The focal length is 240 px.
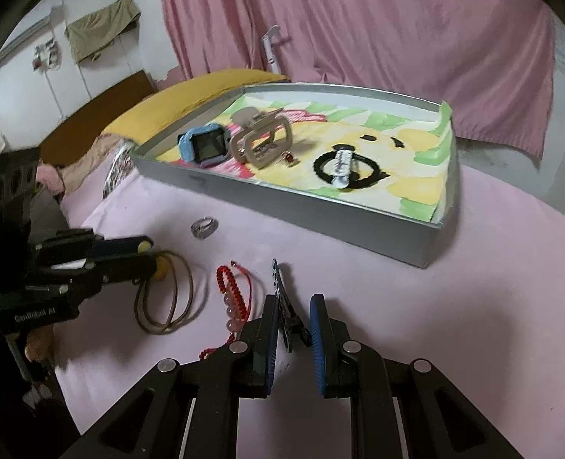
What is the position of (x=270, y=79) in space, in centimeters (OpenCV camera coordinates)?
(-5.2, -57.2, 76.3)

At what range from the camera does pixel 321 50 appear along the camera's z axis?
1010 millimetres

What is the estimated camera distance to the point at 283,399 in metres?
0.096

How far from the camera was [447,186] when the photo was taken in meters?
0.137

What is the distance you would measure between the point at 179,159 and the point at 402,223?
26.4 centimetres

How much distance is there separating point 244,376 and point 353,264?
0.318ft

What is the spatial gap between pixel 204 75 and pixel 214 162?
0.754 m

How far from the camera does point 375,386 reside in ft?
0.179

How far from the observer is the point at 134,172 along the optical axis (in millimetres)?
297

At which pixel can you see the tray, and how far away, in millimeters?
(327, 214), 136 millimeters

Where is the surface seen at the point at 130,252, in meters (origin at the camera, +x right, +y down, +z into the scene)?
(-0.118, 0.016, 0.154)

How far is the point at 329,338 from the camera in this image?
8.2 cm

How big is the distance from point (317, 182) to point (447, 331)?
0.480 ft

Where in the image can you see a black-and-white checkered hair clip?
[285, 310]

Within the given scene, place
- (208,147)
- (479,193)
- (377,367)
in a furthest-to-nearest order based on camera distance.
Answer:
(208,147) > (479,193) > (377,367)

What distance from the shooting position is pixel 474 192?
0.525 feet

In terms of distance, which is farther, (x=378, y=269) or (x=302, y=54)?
(x=302, y=54)

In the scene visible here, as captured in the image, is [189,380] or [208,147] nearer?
[189,380]

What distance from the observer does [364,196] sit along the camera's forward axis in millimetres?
169
